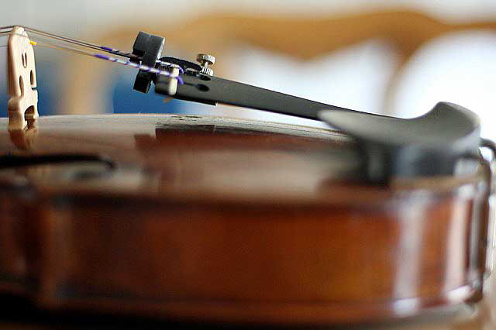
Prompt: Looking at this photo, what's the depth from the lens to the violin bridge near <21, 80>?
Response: Around 0.299m.

